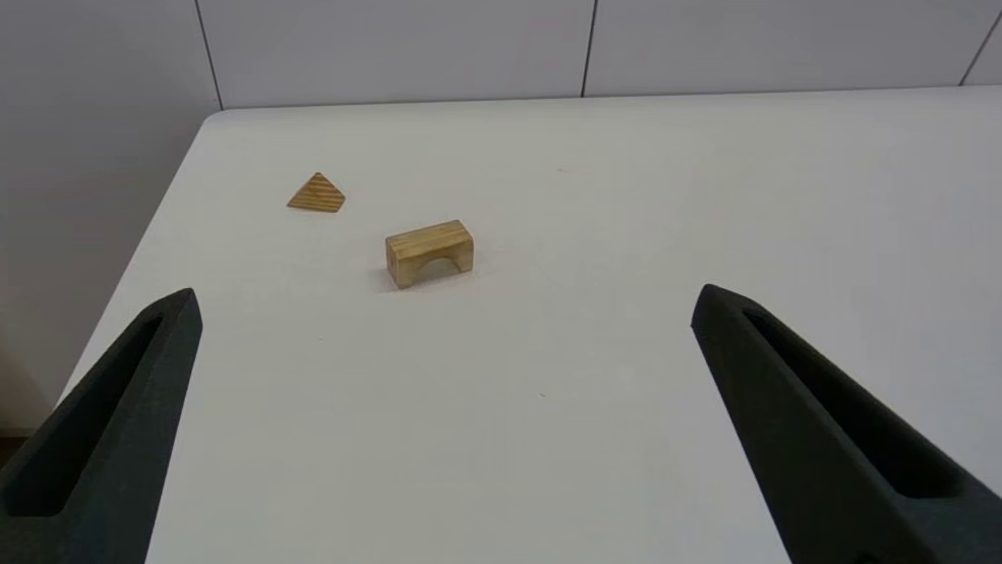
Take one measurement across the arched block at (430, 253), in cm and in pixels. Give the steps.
Actual size ≈ 6.5 cm
Opposite edges: (388, 264), (473, 243)
Size in pixels = √((473 - 388)² + (264 - 243)²) = 88 px
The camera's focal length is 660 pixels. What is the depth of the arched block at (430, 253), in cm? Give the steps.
Depth = focal length · actual size / size in pixels = 660 · 6.5 / 88 = 48.8 cm
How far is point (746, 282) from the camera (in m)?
0.484
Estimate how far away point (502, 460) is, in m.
0.379
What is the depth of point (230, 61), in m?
0.697
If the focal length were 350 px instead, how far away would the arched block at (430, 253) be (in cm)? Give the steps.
Depth = focal length · actual size / size in pixels = 350 · 6.5 / 88 = 25.9 cm
